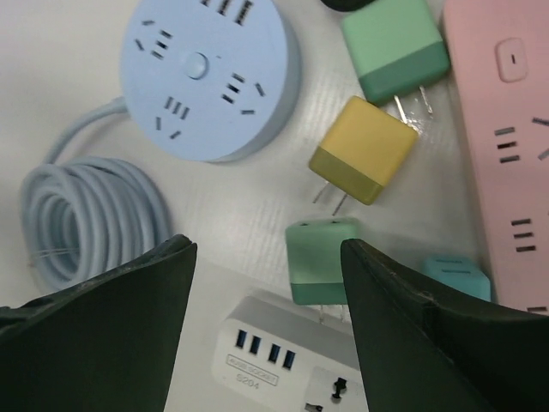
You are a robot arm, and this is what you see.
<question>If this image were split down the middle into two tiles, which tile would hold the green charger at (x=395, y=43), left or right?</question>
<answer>right</answer>
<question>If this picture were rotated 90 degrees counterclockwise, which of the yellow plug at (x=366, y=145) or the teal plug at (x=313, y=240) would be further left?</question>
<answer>the yellow plug</answer>
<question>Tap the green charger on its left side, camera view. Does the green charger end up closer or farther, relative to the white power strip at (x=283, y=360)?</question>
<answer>farther</answer>
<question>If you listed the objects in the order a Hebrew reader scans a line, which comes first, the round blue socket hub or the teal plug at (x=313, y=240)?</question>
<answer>the teal plug</answer>
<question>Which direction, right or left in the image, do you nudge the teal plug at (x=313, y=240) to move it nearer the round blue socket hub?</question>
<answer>left</answer>
